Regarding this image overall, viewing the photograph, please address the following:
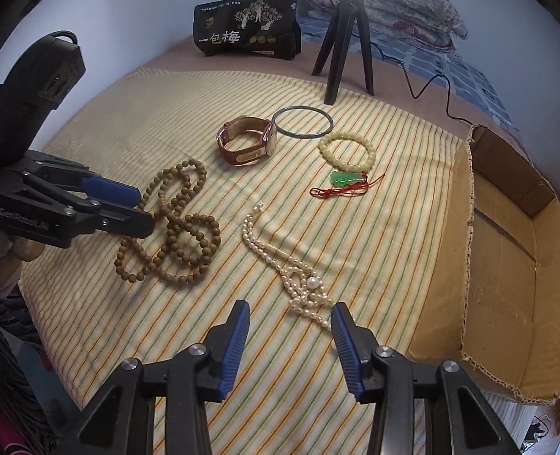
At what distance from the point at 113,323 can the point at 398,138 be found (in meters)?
0.339

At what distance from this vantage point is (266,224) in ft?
0.589

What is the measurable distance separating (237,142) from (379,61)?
17.14 inches

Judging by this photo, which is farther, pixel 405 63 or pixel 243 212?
pixel 405 63

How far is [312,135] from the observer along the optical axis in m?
0.233

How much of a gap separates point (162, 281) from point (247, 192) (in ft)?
0.329

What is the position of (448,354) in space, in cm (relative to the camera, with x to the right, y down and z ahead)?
(8.5, 6.2, 8.2)

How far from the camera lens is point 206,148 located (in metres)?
0.227

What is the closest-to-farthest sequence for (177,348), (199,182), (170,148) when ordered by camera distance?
(177,348) → (199,182) → (170,148)

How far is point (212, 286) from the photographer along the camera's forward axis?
0.156m

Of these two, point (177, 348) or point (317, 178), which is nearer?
point (177, 348)

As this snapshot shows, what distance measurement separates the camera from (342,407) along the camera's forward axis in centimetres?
11.3

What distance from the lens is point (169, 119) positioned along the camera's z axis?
10.45 inches

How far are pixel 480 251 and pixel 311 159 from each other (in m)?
0.186

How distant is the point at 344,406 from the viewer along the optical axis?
0.370 ft

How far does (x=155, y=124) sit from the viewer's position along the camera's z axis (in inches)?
10.31

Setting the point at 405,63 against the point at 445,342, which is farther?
the point at 405,63

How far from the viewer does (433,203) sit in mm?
189

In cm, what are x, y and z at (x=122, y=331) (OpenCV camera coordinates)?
(-12.2, 7.7, 13.6)

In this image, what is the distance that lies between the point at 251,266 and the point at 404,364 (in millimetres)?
122

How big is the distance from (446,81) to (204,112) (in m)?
0.654

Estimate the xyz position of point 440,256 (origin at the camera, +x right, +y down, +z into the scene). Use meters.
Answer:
(0.128, 0.021, 0.154)

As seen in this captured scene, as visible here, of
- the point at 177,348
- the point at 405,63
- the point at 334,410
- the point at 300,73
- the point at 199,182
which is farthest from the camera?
the point at 405,63
